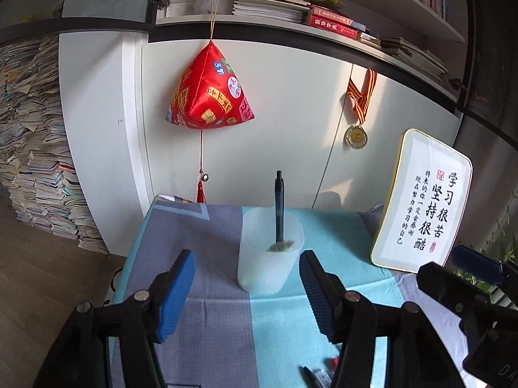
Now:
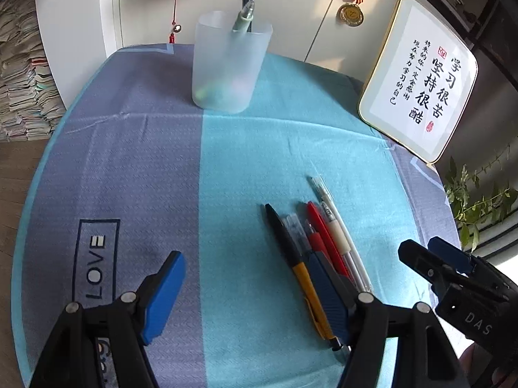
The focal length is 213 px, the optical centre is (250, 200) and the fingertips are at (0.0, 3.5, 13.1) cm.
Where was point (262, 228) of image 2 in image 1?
[301, 382]
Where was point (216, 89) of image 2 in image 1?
[259, 279]
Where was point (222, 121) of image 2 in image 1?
[265, 304]
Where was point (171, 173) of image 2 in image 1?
[234, 351]
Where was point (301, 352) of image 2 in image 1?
out of view
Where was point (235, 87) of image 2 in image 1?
[273, 277]
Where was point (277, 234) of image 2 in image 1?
[312, 384]
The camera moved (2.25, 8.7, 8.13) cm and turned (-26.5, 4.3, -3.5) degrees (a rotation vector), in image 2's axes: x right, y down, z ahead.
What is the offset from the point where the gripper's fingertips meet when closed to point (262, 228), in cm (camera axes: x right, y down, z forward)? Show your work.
Same point in image 1: (301, 382)
Lens distortion: too large to triangulate
Depth ≈ 16.4 cm
Right of the camera = (x - centre x) · depth / focal length = (262 - 250) · 16.4 / 213 = 0.9 cm
Down from the camera = (y - centre y) · depth / focal length = (228 - 200) · 16.4 / 213 = 2.2 cm
Offset = (right, down, depth) - fingertips = (0.9, 2.2, 16.4) - (0.0, 3.5, 13.1) = (0.9, -1.3, 3.3) cm
Would the fingertips close on that exact spot? no
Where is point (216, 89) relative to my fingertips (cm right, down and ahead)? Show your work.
Same point in image 1: (259, 279)
Lens distortion: too large to triangulate
Depth ≈ 18.5 cm
Right of the camera ≈ -3.3 cm
Down from the camera ≈ -10.8 cm
Offset = (right, down, depth) - fingertips = (-3.3, -10.8, 18.5) - (0.0, 3.5, 13.1) = (-3.3, -14.3, 5.4) cm
Would the fingertips close on that exact spot? no
